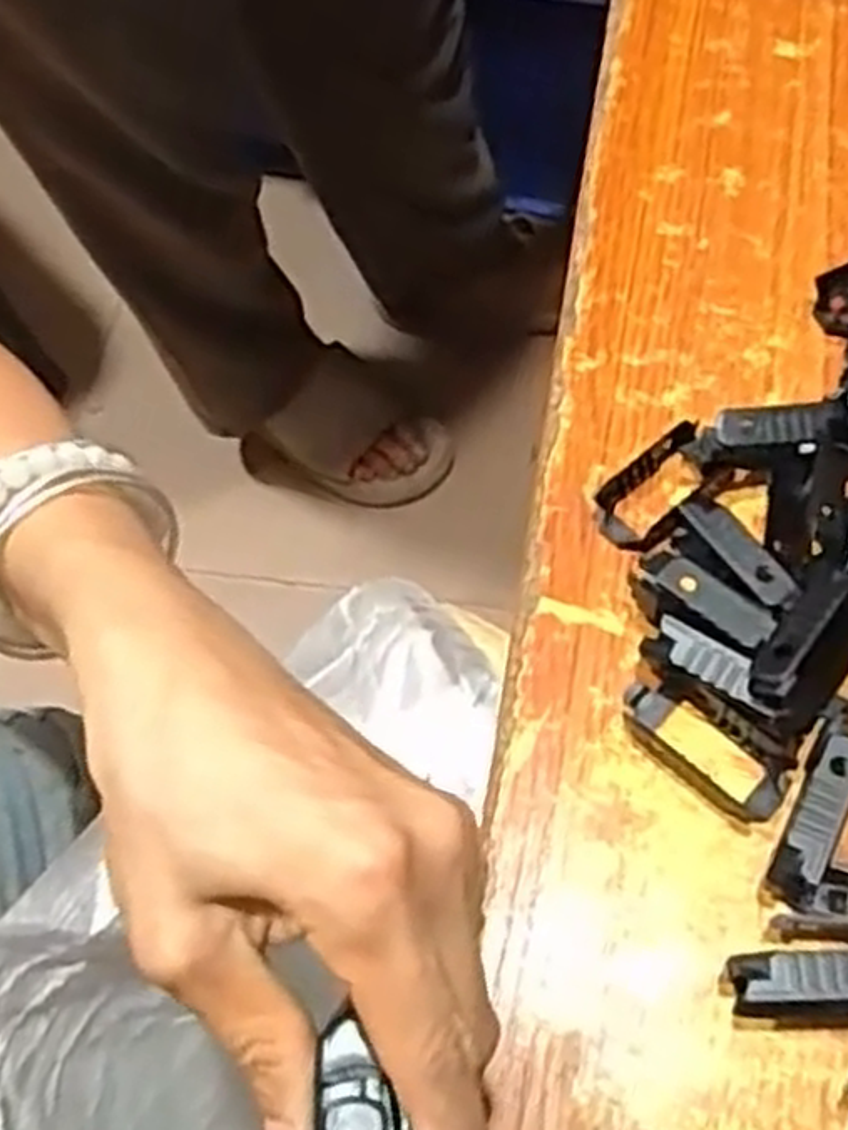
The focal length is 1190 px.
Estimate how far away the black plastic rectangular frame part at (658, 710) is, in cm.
34.0
